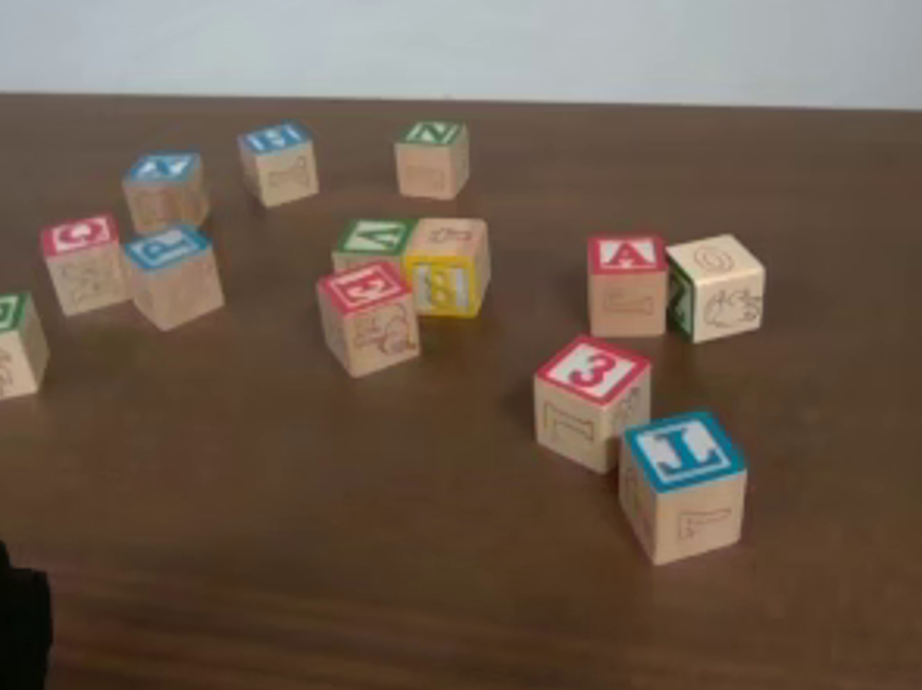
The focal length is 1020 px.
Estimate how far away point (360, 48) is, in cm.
63.3
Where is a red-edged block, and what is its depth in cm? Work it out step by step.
Position in the image: (589, 385)
Edge pixels: (562, 455), (616, 349)
Size in the image = √((616 − 562)² + (455 − 349)²) = 119 px
True size ≈ 4.1 cm
Depth = focal length × true size ÷ size in the image = 1020 × 4.1 ÷ 119 = 35.1 cm
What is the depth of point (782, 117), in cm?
59.8
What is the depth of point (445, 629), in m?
0.30
